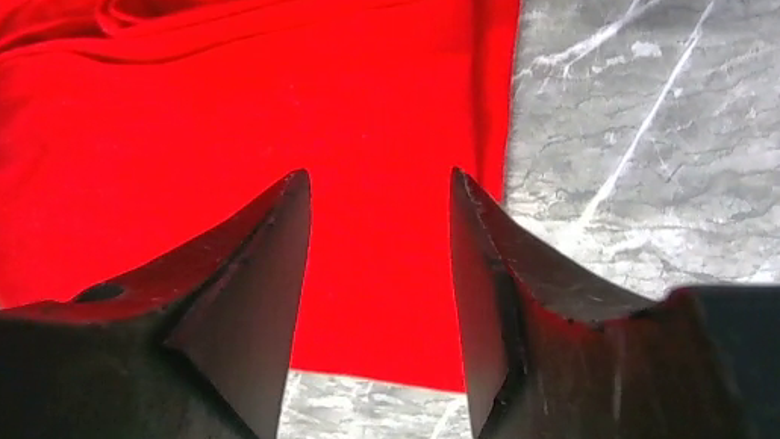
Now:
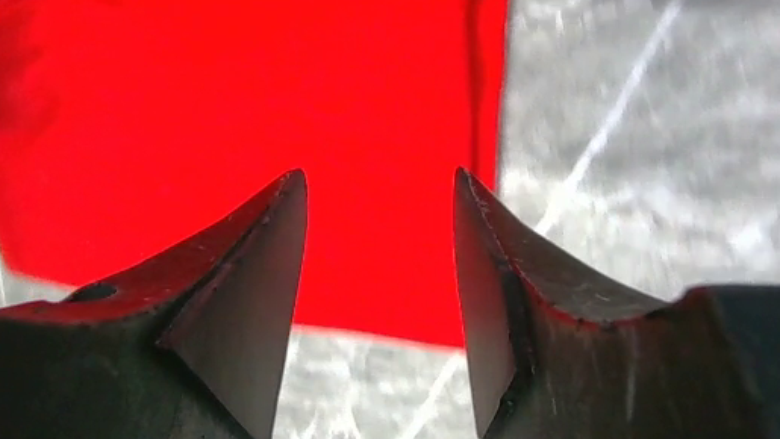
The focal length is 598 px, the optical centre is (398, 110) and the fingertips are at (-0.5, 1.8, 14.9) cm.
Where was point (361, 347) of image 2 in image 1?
[364, 383]
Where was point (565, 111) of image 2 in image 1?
[573, 160]
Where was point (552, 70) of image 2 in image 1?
[559, 120]
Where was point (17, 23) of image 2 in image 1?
[2, 73]
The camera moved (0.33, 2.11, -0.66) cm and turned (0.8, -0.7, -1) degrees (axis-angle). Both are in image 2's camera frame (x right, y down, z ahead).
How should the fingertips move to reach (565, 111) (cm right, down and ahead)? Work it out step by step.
In image 1: (573, 160)
Lens distortion: small
Without the rotation = (573, 160) rotated by (-0.8, 0.7, 1) degrees = (580, 172)
Parallax in y = 172 - 111 = 61 px
Pixels from centre = 172 - 110 = 62 px
Depth = (focal length * move down - pixels from centre * move ahead) / parallax = (598 * 2.11 - 62 * (-0.66)) / 61 = (1261.78 - (-40.92)) / 61 = 1302.7 / 61 = 21.4 cm
Right of the camera = (x - centre x) * depth / focal length = (565 - 398) * 21.4 / 598 = 6.0 cm
Down from the camera = (y - centre y) * depth / focal length = (111 - 110) * 21.4 / 598 = 0.0 cm
Offset = (right, down, depth) - fingertips = (6.0, 0.0, 21.4) - (-0.5, 1.8, 14.9) = (6.5, -1.8, 6.5) cm
Between the fingers? no
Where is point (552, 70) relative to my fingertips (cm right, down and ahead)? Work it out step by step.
In image 1: (559, 120)
Lens distortion: small
Without the rotation = (559, 120) rotated by (-0.8, 0.7, 1) degrees = (567, 131)
Parallax in y = 131 - 70 = 61 px
Pixels from centre = 131 - 110 = 21 px
Depth = (focal length * move down - pixels from centre * move ahead) / parallax = (598 * 2.11 - 21 * (-0.66)) / 61 = (1261.78 - (-13.86)) / 61 = 1275.64 / 61 = 20.9 cm
Right of the camera = (x - centre x) * depth / focal length = (552 - 398) * 20.9 / 598 = 5.4 cm
Down from the camera = (y - centre y) * depth / focal length = (70 - 110) * 20.9 / 598 = -1.4 cm
Offset = (right, down, depth) - fingertips = (5.4, -1.4, 20.9) - (-0.5, 1.8, 14.9) = (5.9, -3.2, 6.0) cm
Between the fingers? no
